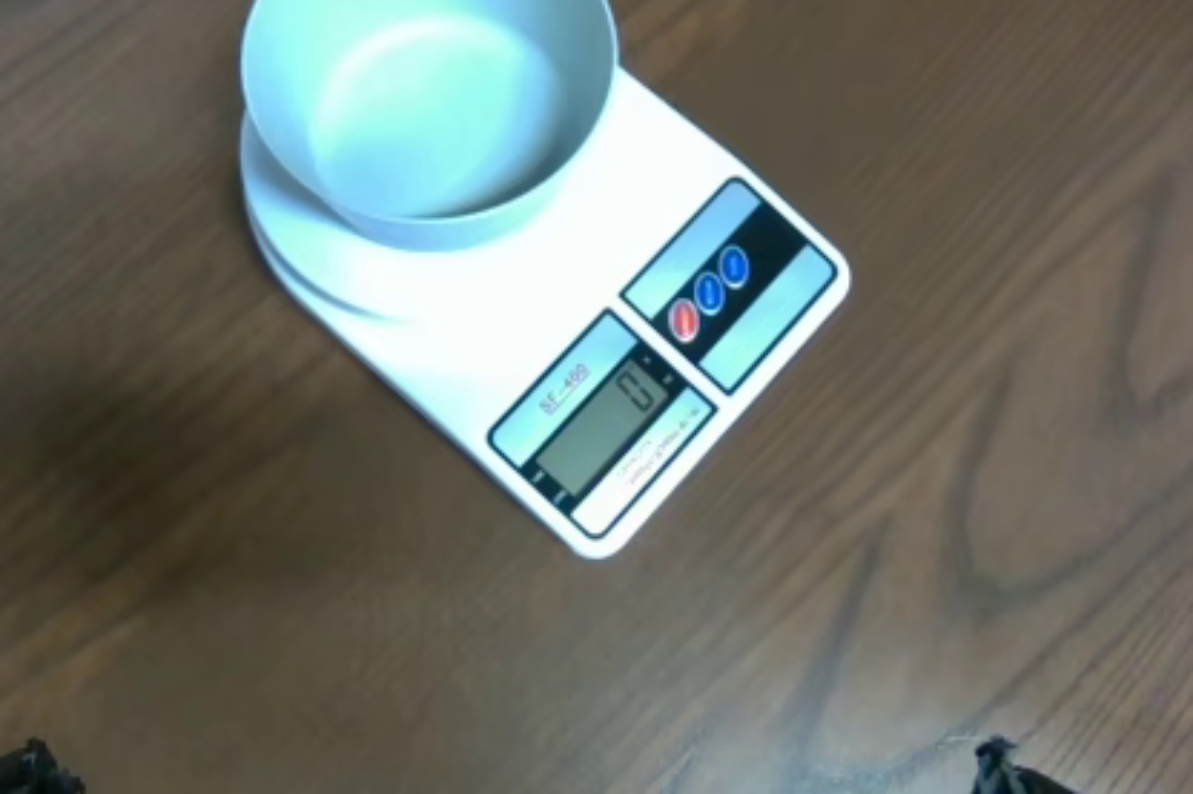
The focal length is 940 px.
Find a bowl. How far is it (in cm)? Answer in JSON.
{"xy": [428, 98], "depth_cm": 34.2}
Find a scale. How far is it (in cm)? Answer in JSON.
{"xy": [709, 336], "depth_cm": 34.6}
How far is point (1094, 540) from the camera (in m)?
0.345
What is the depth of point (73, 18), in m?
0.397
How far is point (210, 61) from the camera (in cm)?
39.2
